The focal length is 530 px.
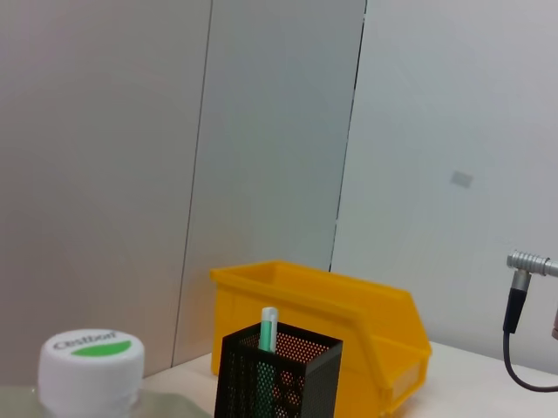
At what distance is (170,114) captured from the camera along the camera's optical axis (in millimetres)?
552

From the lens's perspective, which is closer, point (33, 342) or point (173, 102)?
point (33, 342)

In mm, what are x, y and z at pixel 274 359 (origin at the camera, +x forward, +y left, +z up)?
(383, -1, -107)

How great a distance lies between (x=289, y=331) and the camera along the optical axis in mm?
457

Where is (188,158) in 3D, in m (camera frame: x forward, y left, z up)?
(0.587, 0.093, 0.058)

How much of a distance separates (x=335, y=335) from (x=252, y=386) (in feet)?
0.476

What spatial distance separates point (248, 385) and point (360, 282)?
0.912 ft

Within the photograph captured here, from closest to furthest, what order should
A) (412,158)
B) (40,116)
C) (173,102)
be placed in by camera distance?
(40,116), (173,102), (412,158)

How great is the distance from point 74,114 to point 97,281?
15.7cm

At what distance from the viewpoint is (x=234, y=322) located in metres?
0.583

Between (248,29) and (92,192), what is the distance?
0.295 meters

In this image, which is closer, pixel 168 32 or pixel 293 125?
pixel 168 32

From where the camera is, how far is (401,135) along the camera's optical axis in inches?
35.83

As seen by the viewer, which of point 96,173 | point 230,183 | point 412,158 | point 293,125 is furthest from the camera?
point 412,158

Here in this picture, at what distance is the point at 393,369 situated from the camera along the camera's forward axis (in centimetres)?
60.2

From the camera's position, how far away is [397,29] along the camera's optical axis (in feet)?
3.002

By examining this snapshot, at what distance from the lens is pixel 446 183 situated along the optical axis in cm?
87.8

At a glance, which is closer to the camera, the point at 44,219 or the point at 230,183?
the point at 44,219

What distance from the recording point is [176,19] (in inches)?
21.26

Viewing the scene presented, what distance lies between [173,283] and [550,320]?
580 mm

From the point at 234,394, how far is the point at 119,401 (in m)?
0.248

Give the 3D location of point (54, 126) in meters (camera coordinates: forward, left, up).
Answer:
(0.438, 0.179, 0.069)

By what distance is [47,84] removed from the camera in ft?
1.401
